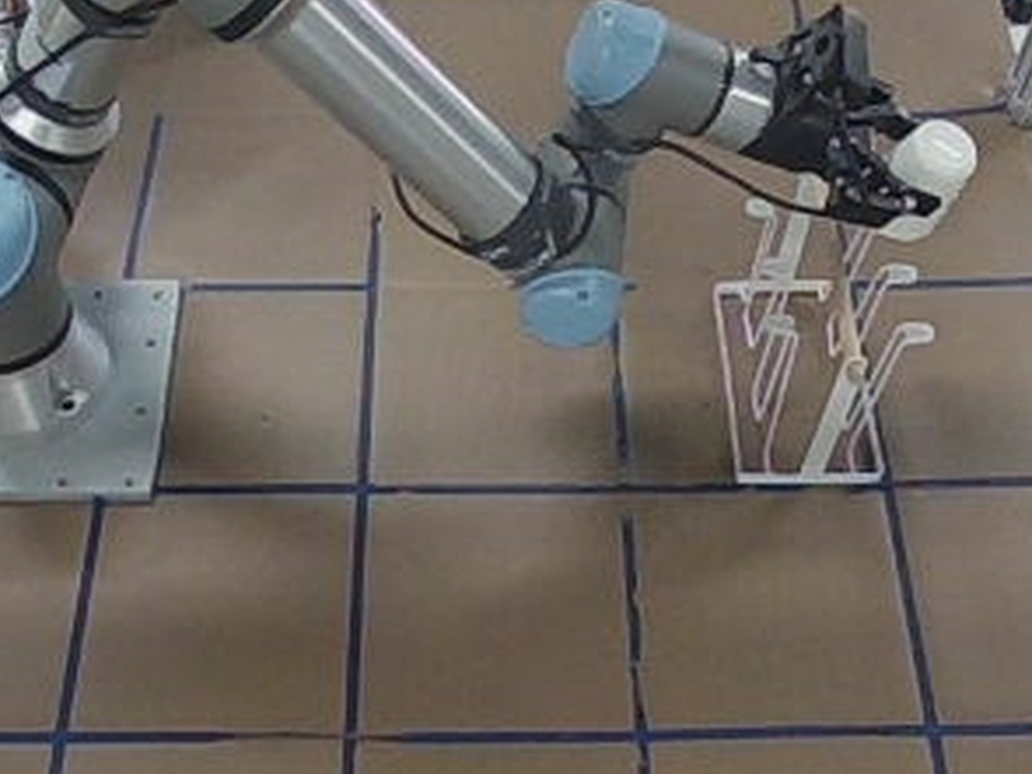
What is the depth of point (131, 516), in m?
1.173
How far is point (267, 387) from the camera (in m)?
1.241
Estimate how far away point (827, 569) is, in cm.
113.8
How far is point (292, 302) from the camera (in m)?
1.294
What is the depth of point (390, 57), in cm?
83.8
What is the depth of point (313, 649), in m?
1.104
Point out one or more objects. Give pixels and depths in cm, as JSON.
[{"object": "white wire cup rack", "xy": [799, 411], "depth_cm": 120.7}]
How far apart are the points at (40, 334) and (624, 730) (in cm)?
59.9
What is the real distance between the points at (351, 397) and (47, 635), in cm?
35.4
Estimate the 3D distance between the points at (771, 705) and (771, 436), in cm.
25.8
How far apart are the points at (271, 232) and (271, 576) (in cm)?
40.7
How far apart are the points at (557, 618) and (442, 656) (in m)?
0.106
